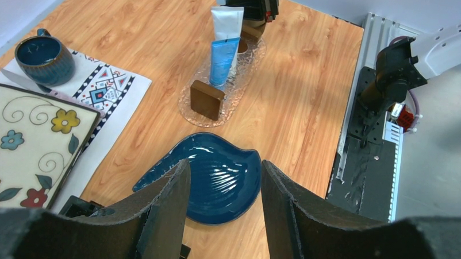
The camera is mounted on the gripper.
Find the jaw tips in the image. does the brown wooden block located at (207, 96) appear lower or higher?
higher
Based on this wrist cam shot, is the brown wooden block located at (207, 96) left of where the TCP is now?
yes
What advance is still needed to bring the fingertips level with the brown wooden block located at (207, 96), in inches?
roughly 9.6 inches
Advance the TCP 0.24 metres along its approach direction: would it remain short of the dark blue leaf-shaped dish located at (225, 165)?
no
